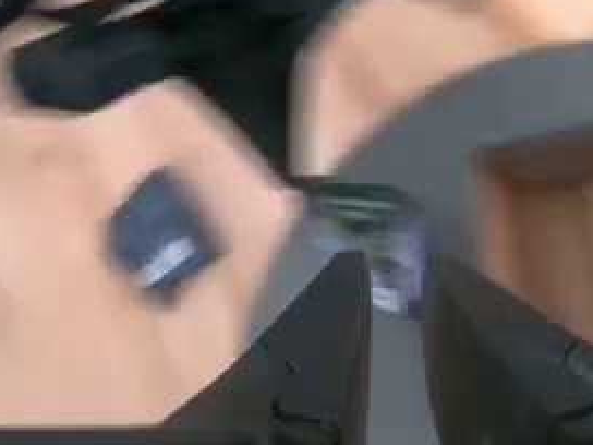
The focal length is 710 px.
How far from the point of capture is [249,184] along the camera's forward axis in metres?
0.419

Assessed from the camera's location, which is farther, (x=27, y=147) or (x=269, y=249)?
(x=27, y=147)

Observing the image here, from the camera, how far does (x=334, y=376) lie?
68 mm

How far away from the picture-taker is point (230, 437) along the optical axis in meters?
0.036

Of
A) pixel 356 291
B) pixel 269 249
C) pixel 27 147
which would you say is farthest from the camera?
pixel 27 147

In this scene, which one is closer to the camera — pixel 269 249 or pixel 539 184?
pixel 539 184

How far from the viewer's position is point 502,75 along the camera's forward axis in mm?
367

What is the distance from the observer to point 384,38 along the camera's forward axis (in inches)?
15.96

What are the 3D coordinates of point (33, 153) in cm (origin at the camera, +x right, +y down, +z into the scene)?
(-18.4, -4.9, 50.5)

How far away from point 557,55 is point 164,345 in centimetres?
26.9

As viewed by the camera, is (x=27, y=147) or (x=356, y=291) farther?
(x=27, y=147)

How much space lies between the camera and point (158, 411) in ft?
1.328

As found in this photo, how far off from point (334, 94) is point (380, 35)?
0.145ft

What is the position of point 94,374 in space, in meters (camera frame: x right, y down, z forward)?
(-0.118, 0.088, 0.430)

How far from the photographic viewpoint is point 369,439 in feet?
1.142

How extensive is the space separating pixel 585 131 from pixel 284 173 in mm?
136

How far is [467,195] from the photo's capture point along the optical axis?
0.358 metres

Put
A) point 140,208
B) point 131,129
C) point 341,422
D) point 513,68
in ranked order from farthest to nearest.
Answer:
point 131,129, point 140,208, point 513,68, point 341,422

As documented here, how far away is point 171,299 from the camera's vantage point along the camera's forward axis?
421mm

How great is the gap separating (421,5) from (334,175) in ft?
0.372

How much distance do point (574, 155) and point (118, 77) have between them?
8.03 inches

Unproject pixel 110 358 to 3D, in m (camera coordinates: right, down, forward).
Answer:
(-0.109, 0.079, 0.428)

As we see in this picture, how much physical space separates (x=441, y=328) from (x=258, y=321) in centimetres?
30.2
